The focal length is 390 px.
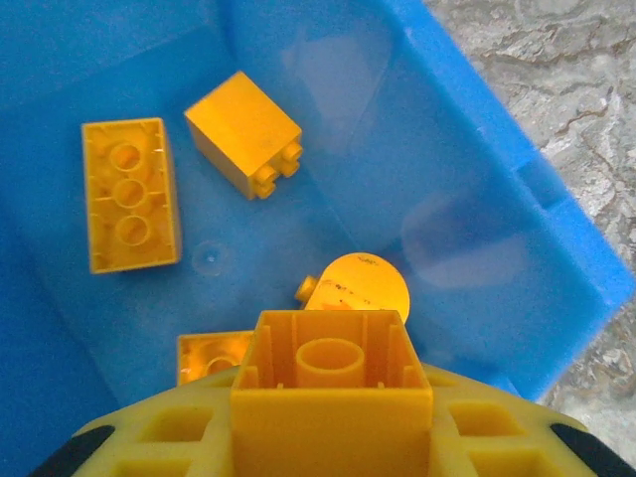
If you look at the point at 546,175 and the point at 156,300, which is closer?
the point at 546,175

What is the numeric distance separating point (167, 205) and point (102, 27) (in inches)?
3.60

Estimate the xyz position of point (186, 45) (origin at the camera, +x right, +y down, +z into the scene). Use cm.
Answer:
(-7.0, -10.0, 19.9)

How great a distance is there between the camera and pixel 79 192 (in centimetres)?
17.8

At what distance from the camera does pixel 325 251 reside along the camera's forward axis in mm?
188

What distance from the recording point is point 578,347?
0.10 m

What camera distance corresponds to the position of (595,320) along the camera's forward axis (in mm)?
89

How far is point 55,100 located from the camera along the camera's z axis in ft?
0.60

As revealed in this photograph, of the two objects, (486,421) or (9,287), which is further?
(9,287)

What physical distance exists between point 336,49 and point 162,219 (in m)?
0.10

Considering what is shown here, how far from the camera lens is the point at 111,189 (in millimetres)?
161

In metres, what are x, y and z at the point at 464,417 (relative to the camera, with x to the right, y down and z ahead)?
(0.025, 0.032, 0.069)

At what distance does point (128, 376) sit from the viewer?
0.539 ft

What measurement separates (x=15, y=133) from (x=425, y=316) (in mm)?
203

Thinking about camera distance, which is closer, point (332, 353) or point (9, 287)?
point (332, 353)

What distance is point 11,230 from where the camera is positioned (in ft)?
0.55

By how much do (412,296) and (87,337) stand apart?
140 mm

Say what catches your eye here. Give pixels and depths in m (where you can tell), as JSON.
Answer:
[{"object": "yellow brick", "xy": [333, 383]}, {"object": "cube", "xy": [243, 134], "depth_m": 0.163}, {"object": "upturned flat brick", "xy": [129, 194], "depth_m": 0.162}]
